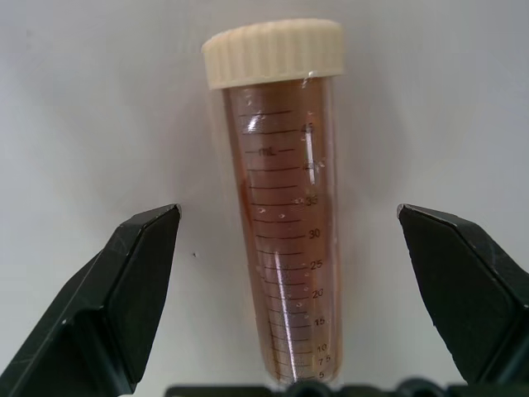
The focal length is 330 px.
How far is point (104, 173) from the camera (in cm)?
10.1
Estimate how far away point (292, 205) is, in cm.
8.6
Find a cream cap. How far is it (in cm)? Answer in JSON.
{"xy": [291, 49], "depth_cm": 7.2}
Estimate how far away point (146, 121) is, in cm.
9.8
